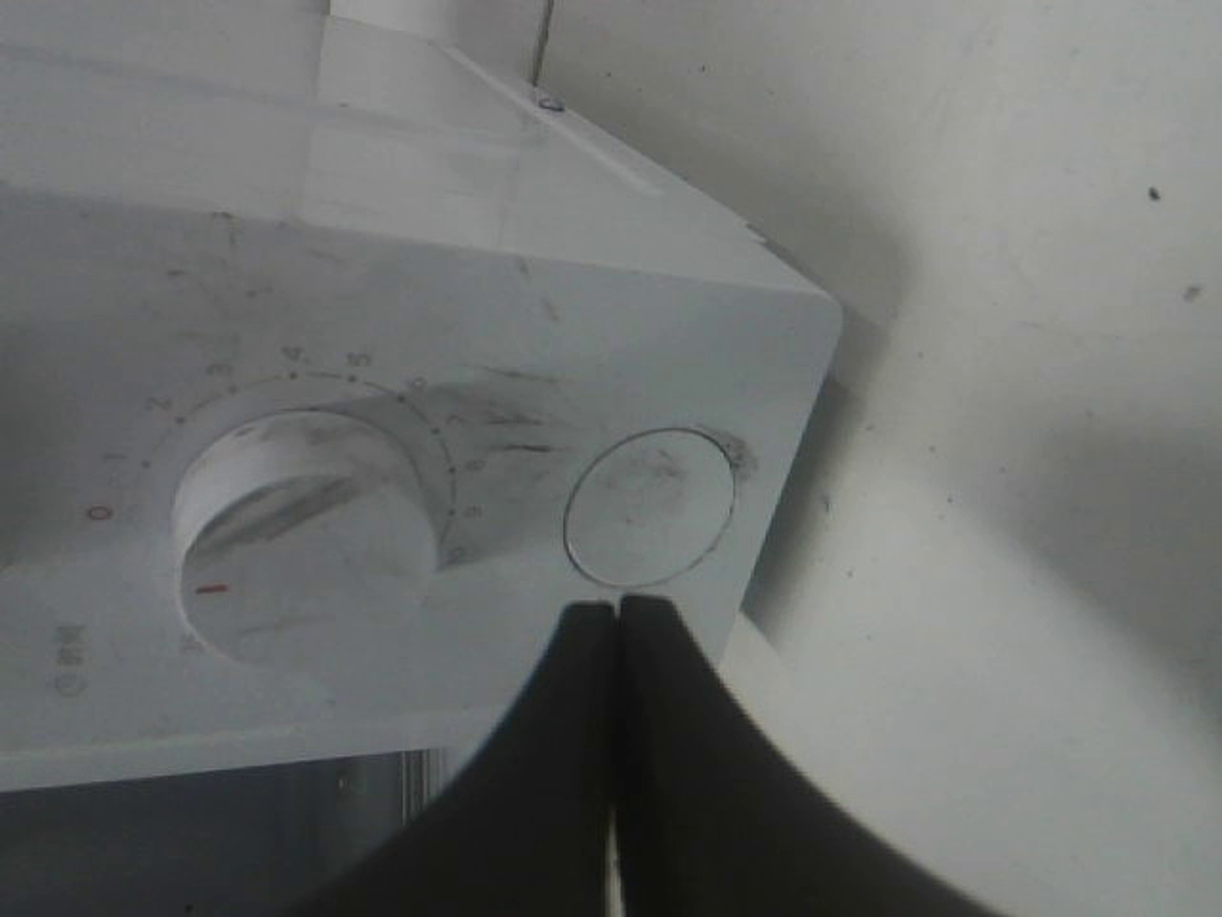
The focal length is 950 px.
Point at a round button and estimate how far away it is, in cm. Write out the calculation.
Position in the image: (652, 507)
Edges: (567, 550), (729, 468)
Apparent span = √((729 − 567)² + (550 − 468)²) = 182 px
Physical span ≈ 3.5 cm
Depth = focal length × physical span / apparent span = 950 × 3.5 / 182 = 18.3 cm
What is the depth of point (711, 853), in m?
0.067
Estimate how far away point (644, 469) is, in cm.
17.6
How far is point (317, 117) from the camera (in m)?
0.198
